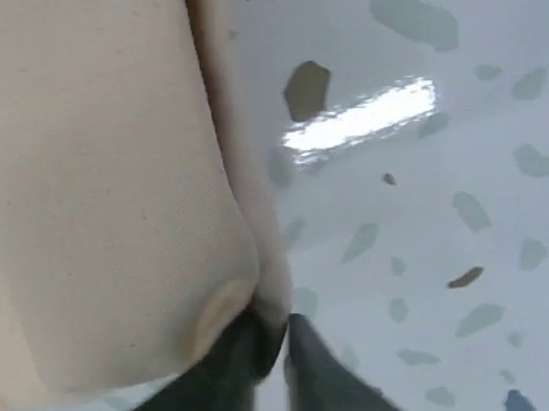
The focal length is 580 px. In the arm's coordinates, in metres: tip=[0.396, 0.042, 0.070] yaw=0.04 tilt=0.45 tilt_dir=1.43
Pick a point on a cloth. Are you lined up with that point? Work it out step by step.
Cloth: at (32, 231)
Going straight down, the gripper lands at: (269, 326)
Error right in the picture ≈ -0.068 m
Error up in the picture ≈ 0.015 m
Picture right, in the arm's axes = (cos(yaw), sin(yaw)) = (cos(0.04), sin(0.04)) = (0.999, 0.040)
Picture up, in the arm's axes = (-sin(yaw), cos(yaw)) = (-0.040, 0.999)
Move = error right × picture right + error up × picture up = -0.068 × (0.999, 0.040) + 0.015 × (-0.040, 0.999) = (-0.069, 0.012) m
Target = tip + move = (0.396, 0.042) + (-0.069, 0.012) = (0.327, 0.054) m
Distance to move = √((-0.069)² + 0.012²) = 0.070 m
Lined up (within 0.02 m)? 0.070 ≥ 0.02, so no
